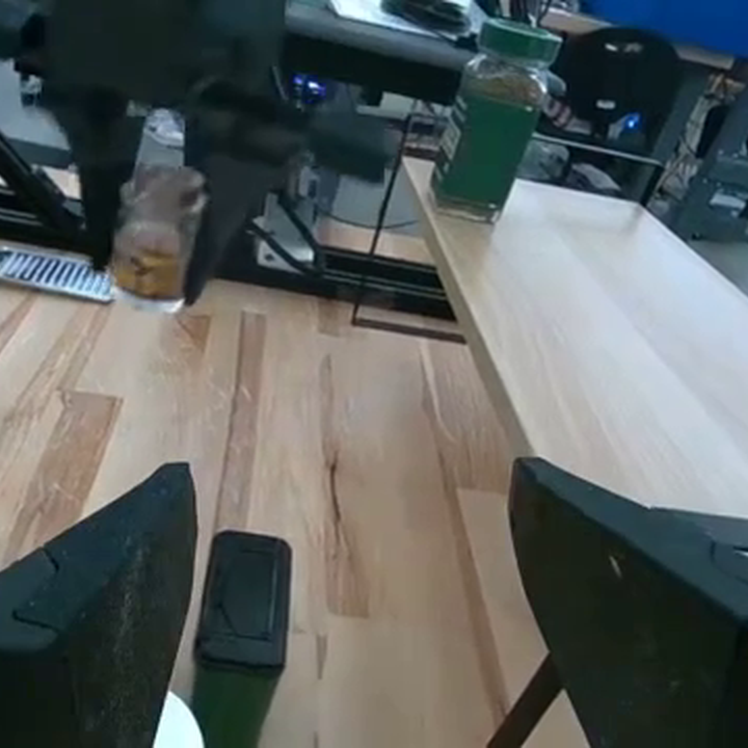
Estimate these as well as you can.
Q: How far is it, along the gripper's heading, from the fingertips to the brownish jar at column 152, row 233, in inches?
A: 8in ahead.
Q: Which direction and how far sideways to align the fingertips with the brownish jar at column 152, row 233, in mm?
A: For the brownish jar at column 152, row 233: 72mm to the left.
